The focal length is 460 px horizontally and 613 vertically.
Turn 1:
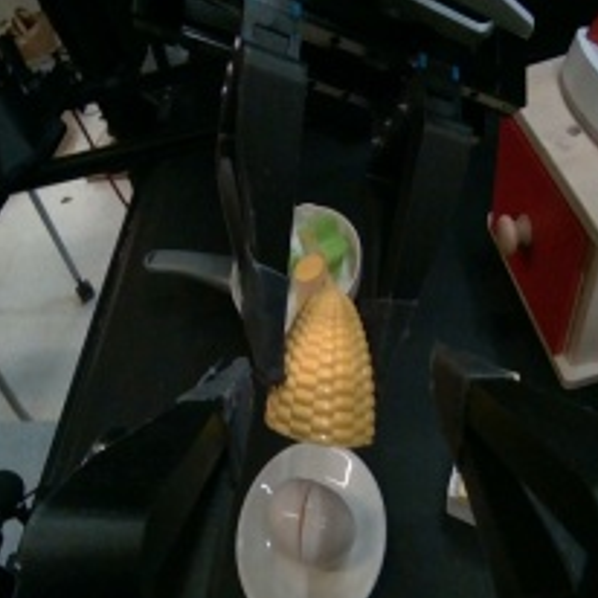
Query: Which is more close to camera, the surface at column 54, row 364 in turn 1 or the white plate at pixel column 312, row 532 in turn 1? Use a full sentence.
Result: Looking at the surface at column 54, row 364 in turn 1 and the white plate at pixel column 312, row 532 in turn 1, what sits nearer the lens is the white plate at pixel column 312, row 532 in turn 1.
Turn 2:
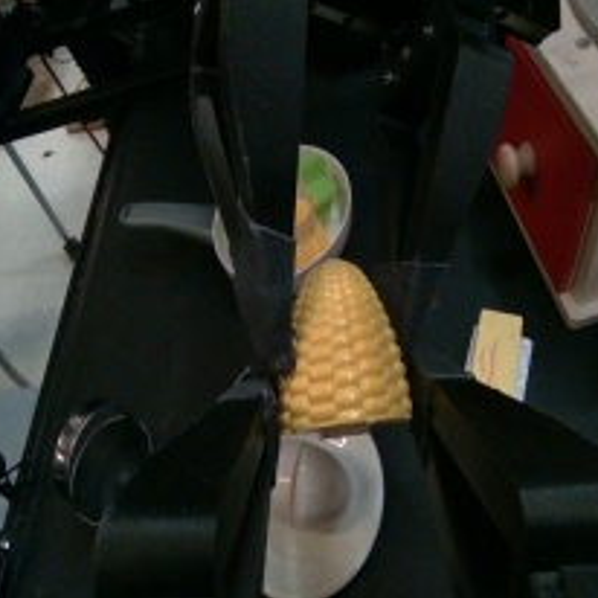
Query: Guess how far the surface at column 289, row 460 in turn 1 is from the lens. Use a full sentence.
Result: The distance between the lens and the surface at column 289, row 460 in turn 1 is 32.1 centimetres.
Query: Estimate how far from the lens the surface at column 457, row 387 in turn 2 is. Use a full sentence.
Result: Along the camera's viewing axis, the surface at column 457, row 387 in turn 2 is 10.7 centimetres out.
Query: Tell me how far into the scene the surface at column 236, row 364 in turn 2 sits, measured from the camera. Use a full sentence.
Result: The distance between the camera and the surface at column 236, row 364 in turn 2 comes out to 34.4 centimetres.
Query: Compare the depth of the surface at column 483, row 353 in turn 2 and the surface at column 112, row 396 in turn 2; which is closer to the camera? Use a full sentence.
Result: Depth-wise, of the surface at column 483, row 353 in turn 2 and the surface at column 112, row 396 in turn 2, the nearer is the surface at column 483, row 353 in turn 2.
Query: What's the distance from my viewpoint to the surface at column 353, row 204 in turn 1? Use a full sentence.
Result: Seen from the camera, the surface at column 353, row 204 in turn 1 lies at a depth of 47.5 centimetres.
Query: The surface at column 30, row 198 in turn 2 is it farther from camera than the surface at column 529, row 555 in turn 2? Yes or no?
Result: Yes.
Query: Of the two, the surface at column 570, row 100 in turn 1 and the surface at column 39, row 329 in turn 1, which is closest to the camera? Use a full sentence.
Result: Looking at the surface at column 570, row 100 in turn 1 and the surface at column 39, row 329 in turn 1, the camera sits closer to the surface at column 570, row 100 in turn 1.
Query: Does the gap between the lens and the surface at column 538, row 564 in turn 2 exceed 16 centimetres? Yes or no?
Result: No.
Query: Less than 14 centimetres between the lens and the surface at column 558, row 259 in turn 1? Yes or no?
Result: No.
